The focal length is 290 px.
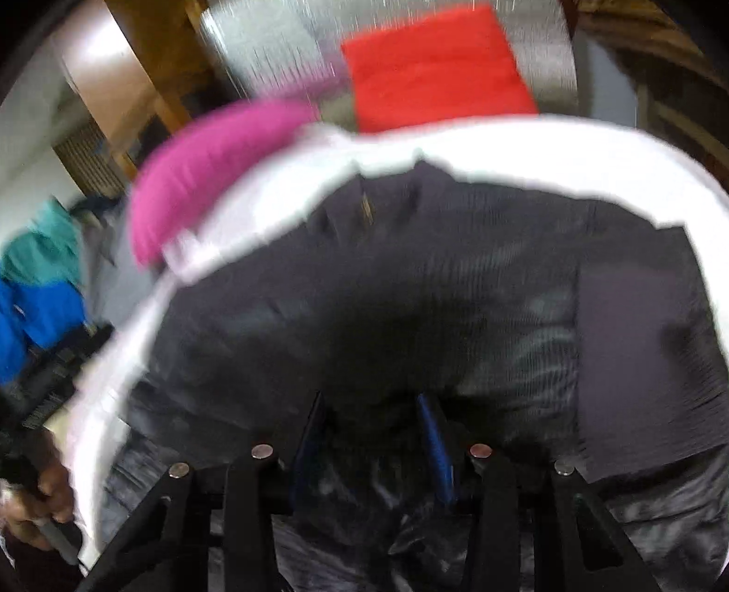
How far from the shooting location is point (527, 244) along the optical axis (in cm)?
15.5

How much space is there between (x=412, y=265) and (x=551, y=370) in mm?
101

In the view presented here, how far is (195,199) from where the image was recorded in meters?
0.403

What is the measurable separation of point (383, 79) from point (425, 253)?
550 mm

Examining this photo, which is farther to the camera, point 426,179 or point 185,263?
point 185,263

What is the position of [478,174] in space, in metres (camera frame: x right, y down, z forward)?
(0.122, -0.134, 0.274)

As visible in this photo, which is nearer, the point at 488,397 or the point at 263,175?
the point at 488,397

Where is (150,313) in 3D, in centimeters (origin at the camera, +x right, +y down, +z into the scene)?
(-39.3, 2.2, 41.8)

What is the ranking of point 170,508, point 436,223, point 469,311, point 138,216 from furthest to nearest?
point 138,216 → point 436,223 → point 469,311 → point 170,508

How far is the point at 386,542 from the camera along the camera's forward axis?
0.085 m

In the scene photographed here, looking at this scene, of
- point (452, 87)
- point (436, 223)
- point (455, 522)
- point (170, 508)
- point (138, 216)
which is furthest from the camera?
point (452, 87)

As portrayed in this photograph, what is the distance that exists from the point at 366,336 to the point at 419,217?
119 mm

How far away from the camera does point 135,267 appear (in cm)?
48.7

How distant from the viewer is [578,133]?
0.286 meters

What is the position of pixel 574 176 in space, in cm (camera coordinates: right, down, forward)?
(21.8, -13.2, 22.2)

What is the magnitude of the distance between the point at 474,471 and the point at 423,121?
0.562 m

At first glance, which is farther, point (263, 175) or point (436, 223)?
point (263, 175)

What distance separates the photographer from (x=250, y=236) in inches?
16.34

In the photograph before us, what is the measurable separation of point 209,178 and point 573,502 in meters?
0.518

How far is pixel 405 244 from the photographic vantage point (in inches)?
7.77

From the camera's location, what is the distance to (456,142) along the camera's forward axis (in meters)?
0.349

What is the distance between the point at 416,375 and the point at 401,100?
56.3 centimetres

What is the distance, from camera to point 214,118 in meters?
0.389
